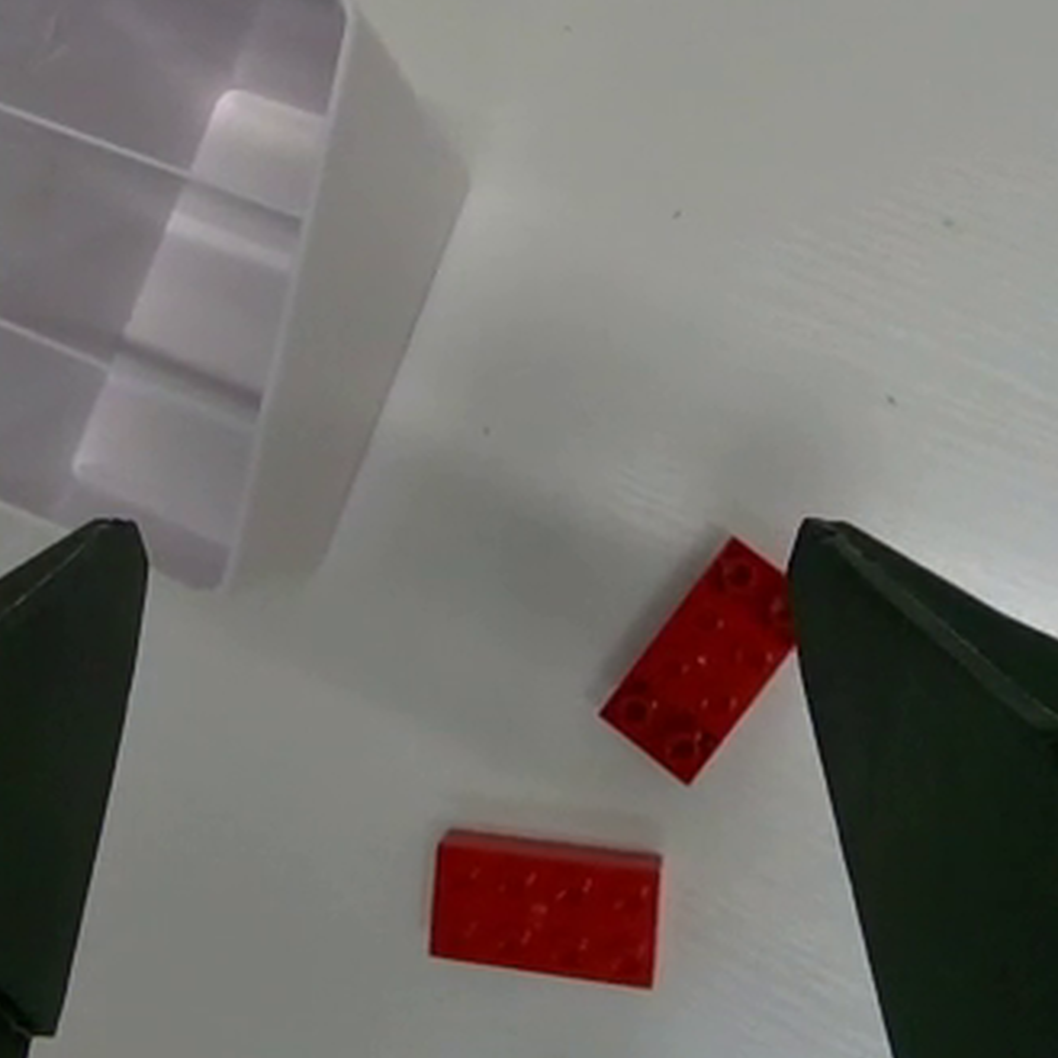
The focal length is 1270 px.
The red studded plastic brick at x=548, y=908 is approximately 3.4 cm in width.
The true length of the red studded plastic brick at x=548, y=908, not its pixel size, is 6.2 cm.
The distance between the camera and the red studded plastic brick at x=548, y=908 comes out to 35.0 cm.
